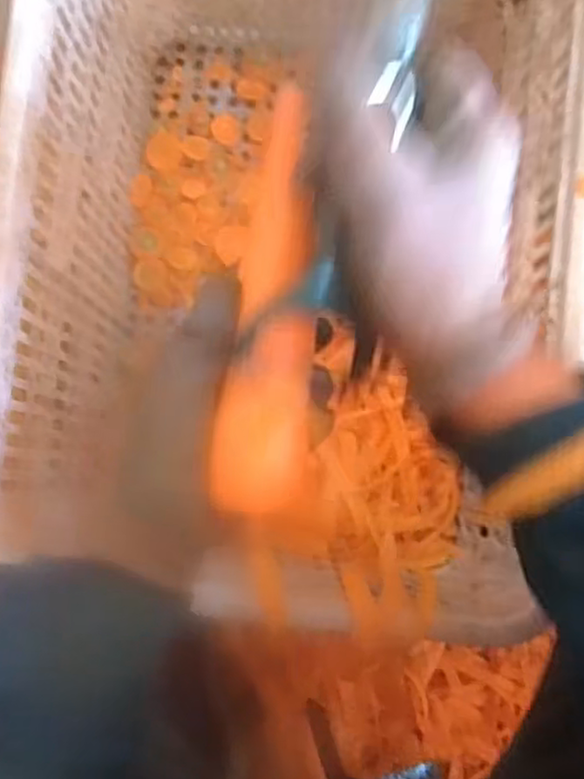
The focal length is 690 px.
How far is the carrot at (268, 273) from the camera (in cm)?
28.0
